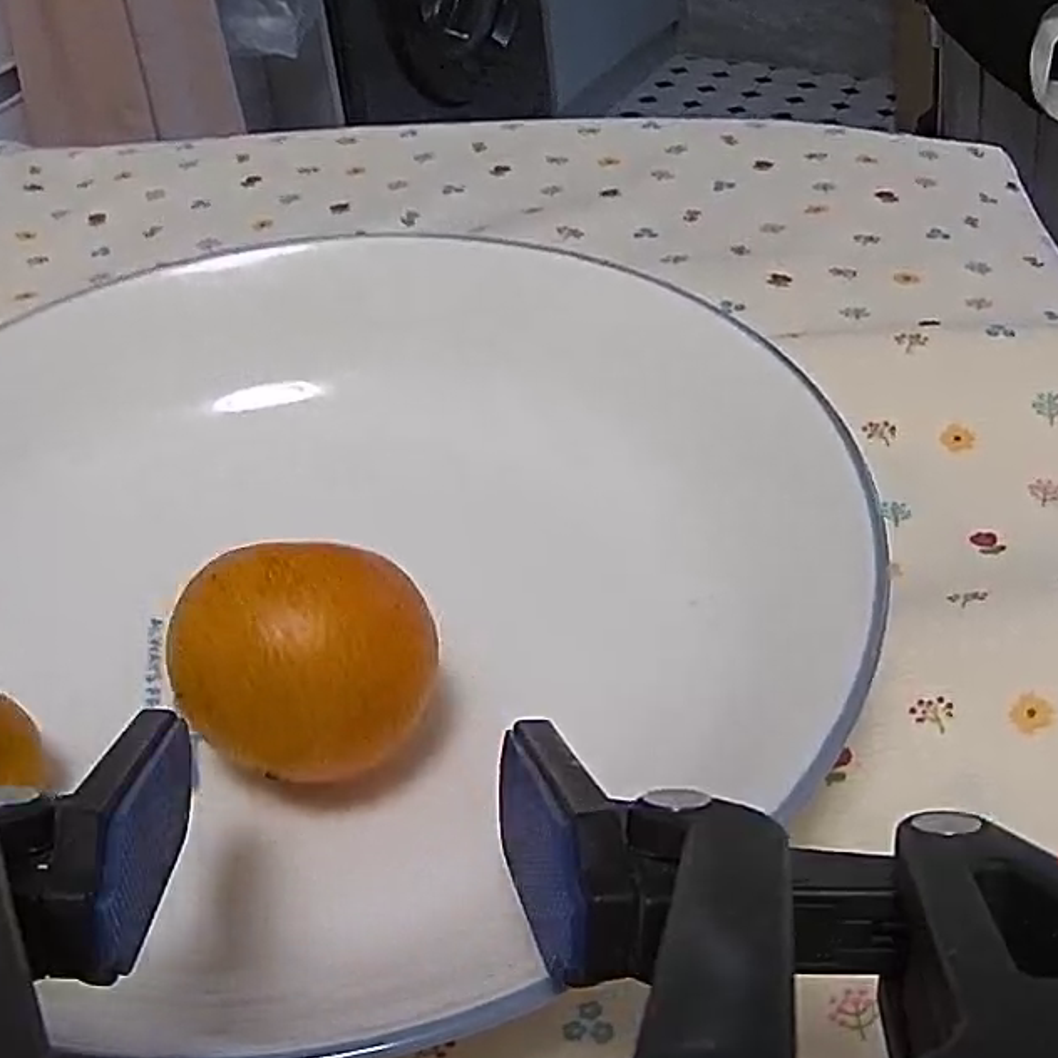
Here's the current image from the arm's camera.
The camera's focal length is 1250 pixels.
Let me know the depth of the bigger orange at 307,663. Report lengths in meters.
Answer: That's 0.163 m.
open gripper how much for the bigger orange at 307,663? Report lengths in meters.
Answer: It's about 0.039 m across.
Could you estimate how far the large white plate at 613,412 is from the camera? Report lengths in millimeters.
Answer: The depth is 245 mm.
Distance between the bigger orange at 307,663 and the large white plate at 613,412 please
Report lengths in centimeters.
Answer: The distance is about 10.6 cm.
